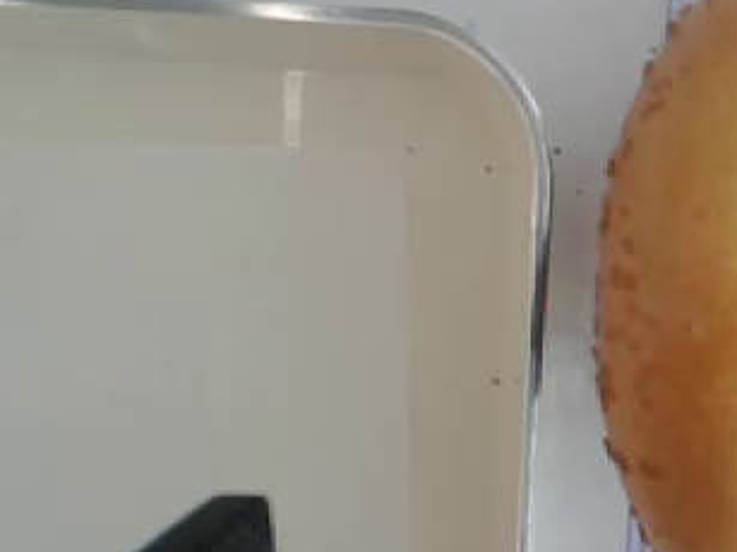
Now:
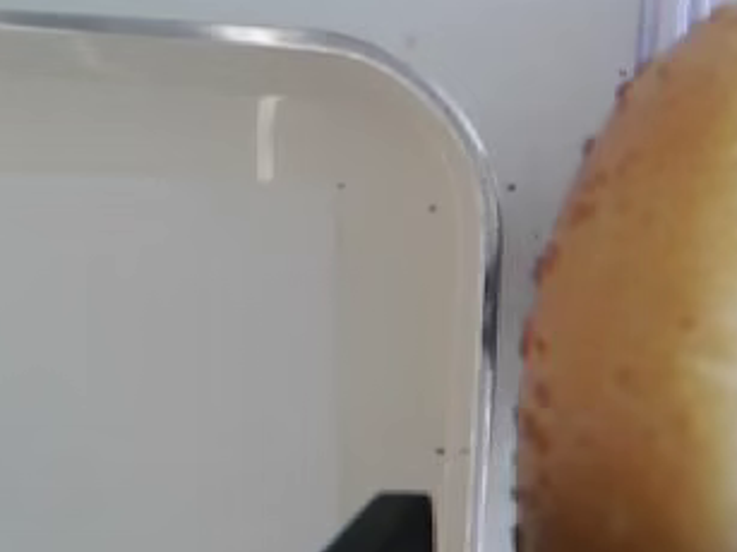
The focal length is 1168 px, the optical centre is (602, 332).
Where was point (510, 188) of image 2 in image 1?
[556, 151]
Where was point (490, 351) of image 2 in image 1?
[540, 293]
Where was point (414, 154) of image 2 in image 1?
[474, 122]
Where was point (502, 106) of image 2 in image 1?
[550, 79]
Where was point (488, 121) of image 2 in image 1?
[538, 92]
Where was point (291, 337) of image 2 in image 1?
[367, 283]
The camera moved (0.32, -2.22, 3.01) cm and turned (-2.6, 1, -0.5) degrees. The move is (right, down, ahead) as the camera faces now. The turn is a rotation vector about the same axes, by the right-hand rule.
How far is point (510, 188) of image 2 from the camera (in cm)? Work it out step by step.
Match in image 1: (556, 151)
Lens distortion: small
With the camera's turn undone = (556, 151) rotated by (2.6, -1, 0.5) degrees = (537, 96)
Shift in y = 96 - 188 = -92 px
Pixels from centre = 96 - 332 = -236 px
Depth = (focal length × move down - pixels from centre × move ahead) / shift = (1168 × (-2.22) - (-236) × 3.01) / (-92) = (-2592.96 - (-710.36)) / (-92) = -1882.6 / (-92) = 20.5 cm
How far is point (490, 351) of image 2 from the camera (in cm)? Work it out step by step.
Match in image 1: (540, 293)
Lens distortion: small
With the camera's turn undone = (540, 293) rotated by (2.6, -1, 0.5) degrees = (520, 239)
Shift in y = 239 - 351 = -112 px
Pixels from centre = 239 - 332 = -93 px
Depth = (focal length × move down - pixels from centre × move ahead) / shift = (1168 × (-2.22) - (-93) × 3.01) / (-112) = (-2592.96 - (-279.93)) / (-112) = -2313.03 / (-112) = 20.7 cm
